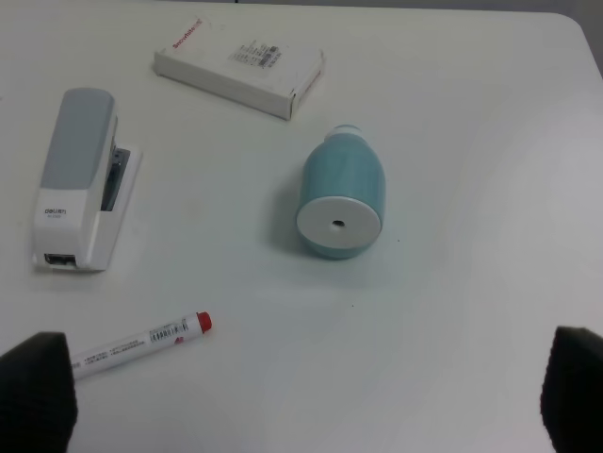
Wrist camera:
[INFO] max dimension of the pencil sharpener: 10 cm
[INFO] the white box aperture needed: 7 cm
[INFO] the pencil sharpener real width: 6 cm
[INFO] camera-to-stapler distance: 40 cm
